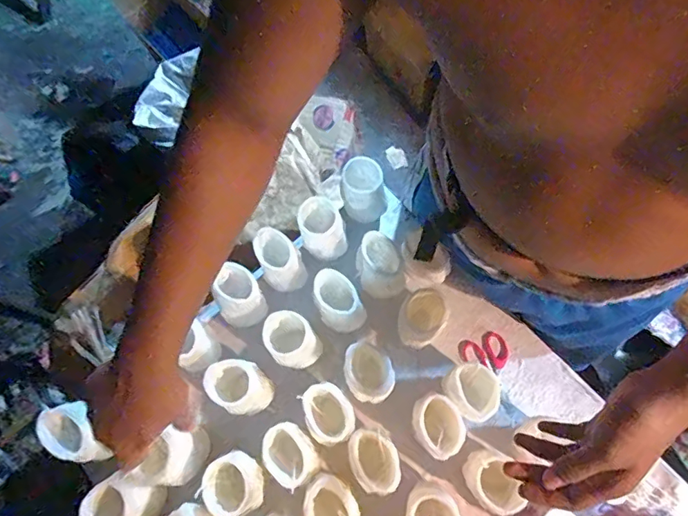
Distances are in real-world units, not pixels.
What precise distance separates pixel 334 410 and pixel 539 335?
32.9 cm

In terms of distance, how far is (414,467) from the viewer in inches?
26.28

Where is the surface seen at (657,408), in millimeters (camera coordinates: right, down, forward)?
(251, 121, 370)

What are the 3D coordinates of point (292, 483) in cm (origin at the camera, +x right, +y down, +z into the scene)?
(-6.1, 27.3, 58.9)

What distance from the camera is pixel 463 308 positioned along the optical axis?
0.737 meters

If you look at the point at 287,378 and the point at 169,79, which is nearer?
the point at 287,378

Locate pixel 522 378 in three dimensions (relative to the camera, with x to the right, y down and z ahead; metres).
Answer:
(0.264, 0.178, 0.694)

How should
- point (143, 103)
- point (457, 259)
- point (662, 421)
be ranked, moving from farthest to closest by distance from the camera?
1. point (143, 103)
2. point (457, 259)
3. point (662, 421)

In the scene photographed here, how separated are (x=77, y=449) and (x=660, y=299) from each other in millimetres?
743

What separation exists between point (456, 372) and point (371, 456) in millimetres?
165

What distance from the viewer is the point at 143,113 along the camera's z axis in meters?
1.179

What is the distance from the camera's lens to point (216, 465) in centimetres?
61.6

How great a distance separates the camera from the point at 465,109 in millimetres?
427

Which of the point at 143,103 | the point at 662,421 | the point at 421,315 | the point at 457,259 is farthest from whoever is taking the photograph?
the point at 143,103

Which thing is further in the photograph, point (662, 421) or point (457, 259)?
point (457, 259)

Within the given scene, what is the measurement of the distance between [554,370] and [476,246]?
30.0 centimetres

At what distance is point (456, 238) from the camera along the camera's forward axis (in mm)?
534

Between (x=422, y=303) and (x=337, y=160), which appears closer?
(x=422, y=303)

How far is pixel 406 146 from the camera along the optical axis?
1.638 metres

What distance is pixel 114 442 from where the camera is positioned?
0.478 metres

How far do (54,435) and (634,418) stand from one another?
0.663 meters

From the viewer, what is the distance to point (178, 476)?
62.2 centimetres

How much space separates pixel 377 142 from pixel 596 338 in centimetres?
111.0
